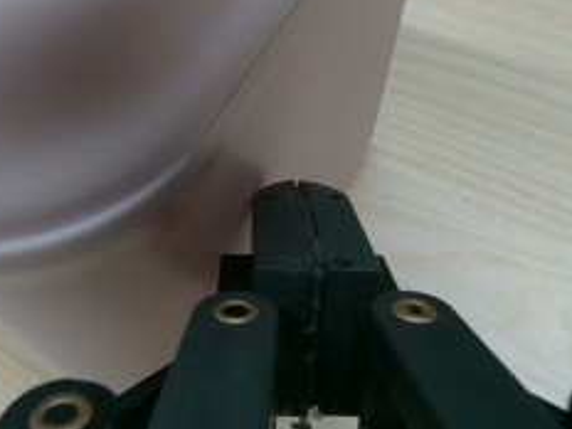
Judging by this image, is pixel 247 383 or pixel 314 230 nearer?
pixel 247 383

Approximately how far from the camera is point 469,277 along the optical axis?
0.638 ft

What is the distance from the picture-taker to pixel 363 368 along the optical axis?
3.22 inches

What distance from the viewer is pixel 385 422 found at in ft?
0.247

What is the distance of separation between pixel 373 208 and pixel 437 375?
0.489 ft

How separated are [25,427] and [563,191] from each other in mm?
212

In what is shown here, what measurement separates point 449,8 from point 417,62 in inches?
1.85

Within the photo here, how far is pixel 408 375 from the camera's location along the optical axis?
0.210 ft

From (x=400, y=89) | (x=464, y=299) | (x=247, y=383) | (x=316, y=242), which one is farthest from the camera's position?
(x=400, y=89)

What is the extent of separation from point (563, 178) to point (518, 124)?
0.100 ft

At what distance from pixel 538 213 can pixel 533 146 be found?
3.4cm

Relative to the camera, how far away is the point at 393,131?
23.1cm

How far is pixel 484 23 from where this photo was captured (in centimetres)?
27.2

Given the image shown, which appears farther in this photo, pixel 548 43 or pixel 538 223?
pixel 548 43

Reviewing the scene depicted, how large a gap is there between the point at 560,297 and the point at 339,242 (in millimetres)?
136

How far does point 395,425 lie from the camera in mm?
73

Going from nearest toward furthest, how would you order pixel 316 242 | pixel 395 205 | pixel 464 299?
pixel 316 242 → pixel 464 299 → pixel 395 205

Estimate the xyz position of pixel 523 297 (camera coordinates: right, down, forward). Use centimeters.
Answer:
(8.1, 2.8, 19.1)

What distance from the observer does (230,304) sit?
0.249 feet

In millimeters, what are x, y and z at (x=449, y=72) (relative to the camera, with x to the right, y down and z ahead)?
(76, -66, 252)

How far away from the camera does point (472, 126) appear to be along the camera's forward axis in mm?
233

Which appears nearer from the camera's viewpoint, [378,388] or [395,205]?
[378,388]

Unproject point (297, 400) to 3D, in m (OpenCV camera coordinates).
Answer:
(0.002, 0.029, 0.085)
